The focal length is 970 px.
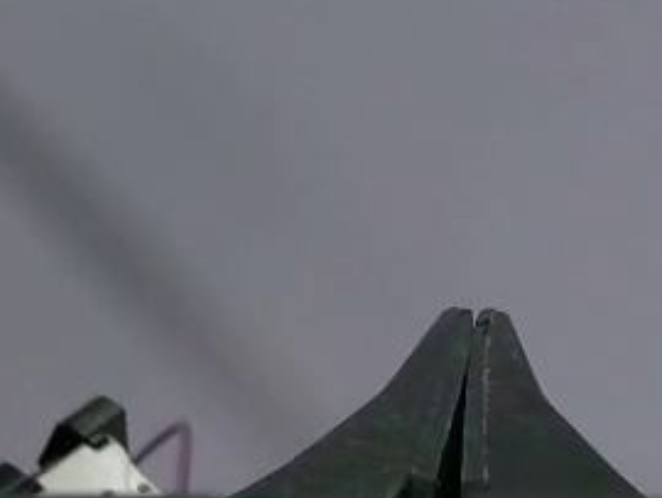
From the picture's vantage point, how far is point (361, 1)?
70.7 cm

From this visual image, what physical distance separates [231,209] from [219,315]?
0.291 feet

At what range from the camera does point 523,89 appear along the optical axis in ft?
2.377

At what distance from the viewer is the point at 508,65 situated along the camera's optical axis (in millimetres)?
718

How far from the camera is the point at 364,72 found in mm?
725

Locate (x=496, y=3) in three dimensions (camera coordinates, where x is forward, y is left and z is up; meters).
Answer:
(0.704, -0.123, 0.183)

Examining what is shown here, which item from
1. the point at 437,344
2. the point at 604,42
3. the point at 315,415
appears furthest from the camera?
the point at 315,415

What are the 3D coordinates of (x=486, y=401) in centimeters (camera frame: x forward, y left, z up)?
(10.3, -1.7, -1.6)

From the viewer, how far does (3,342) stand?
81.1 centimetres

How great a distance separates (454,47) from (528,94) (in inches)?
2.65

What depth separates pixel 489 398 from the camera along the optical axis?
0.341 feet

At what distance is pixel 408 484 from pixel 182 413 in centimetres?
76.1

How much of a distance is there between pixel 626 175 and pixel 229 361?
1.161ft

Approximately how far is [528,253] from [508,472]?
702 millimetres

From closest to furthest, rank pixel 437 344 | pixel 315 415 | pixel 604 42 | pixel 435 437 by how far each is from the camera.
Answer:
pixel 435 437 → pixel 437 344 → pixel 604 42 → pixel 315 415

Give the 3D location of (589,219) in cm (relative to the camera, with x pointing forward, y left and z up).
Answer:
(76.0, -20.9, 2.3)

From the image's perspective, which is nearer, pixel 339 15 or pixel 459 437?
pixel 459 437

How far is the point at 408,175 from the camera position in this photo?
29.54 inches

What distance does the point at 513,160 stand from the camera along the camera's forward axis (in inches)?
29.28

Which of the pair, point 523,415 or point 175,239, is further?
point 175,239

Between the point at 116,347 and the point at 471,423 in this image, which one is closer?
the point at 471,423

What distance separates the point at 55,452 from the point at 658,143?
19.00 inches

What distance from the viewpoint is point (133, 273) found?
0.785 meters
